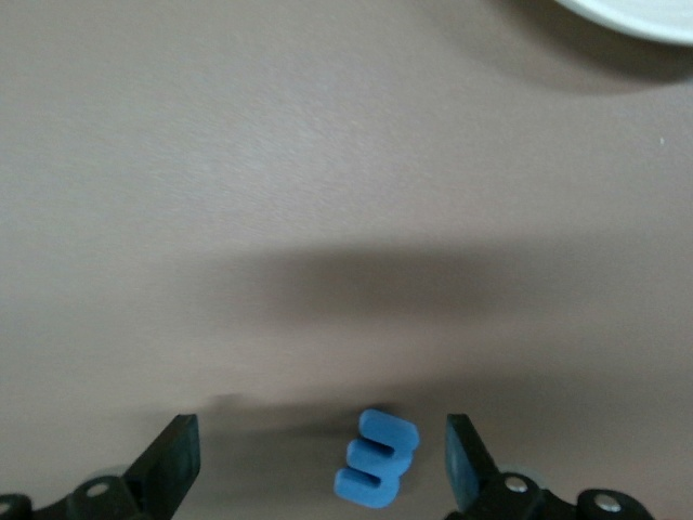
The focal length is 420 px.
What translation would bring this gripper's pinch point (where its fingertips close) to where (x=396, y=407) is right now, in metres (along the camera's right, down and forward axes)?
(0.029, -0.004, 0.006)

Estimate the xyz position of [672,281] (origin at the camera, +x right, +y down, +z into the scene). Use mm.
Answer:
(129, 7, 166)

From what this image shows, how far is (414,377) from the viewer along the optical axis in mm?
169

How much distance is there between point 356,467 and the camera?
0.17 metres

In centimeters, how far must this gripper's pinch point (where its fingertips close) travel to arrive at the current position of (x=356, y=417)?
1.5

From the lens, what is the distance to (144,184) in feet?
0.53

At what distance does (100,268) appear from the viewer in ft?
0.54

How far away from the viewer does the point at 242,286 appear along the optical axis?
16.5 cm

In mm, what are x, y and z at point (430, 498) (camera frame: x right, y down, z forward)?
(34, 98, 175)

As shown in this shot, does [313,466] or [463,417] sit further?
[313,466]

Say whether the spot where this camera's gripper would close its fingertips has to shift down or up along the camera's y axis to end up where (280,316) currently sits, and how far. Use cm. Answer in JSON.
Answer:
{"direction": "up", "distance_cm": 4.2}

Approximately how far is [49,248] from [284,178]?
0.10m

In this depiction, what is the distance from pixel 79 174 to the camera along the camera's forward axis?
0.16m

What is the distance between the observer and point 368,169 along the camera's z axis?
0.16 metres

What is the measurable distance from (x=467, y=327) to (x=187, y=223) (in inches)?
4.61

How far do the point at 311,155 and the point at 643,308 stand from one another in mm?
145

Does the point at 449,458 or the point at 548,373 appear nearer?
the point at 449,458

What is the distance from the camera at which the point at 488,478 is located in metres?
0.11

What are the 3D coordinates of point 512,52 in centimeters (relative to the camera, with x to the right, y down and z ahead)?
(6.1, -8.0, 15.6)

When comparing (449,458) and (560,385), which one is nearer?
(449,458)

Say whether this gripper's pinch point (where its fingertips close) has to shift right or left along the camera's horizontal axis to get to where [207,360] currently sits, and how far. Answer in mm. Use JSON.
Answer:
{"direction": "left", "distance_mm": 47}

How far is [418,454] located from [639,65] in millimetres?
174

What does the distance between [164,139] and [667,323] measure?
212 mm

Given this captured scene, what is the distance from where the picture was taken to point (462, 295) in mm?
166

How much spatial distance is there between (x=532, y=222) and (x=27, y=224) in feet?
0.65
